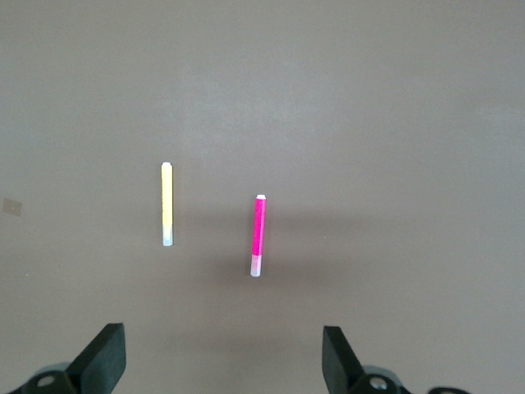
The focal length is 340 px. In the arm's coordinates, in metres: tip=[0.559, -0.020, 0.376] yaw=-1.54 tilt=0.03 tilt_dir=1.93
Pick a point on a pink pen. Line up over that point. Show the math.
Pink pen: at (261, 199)
Spot straight below the gripper: (247, 217)
Offset right in the image ≈ 0.023 m
Offset up in the image ≈ 0.029 m
Image right, in the arm's axes = (cos(yaw), sin(yaw)) = (cos(-1.54), sin(-1.54)) = (0.031, -1.000)
Image up, in the arm's axes = (-sin(yaw), cos(yaw)) = (1.000, 0.031)
Move = offset right × image right + offset up × image up = 0.023 × (0.031, -1.000) + 0.029 × (1.000, 0.031) = (0.030, -0.022) m
New position = tip + move = (0.559, -0.020) + (0.030, -0.022) = (0.589, -0.042) m
Distance to move = √(0.030² + (-0.022)²) = 0.037 m
Lined up already (within 0.02 m)? 0.037 ≥ 0.02, so no
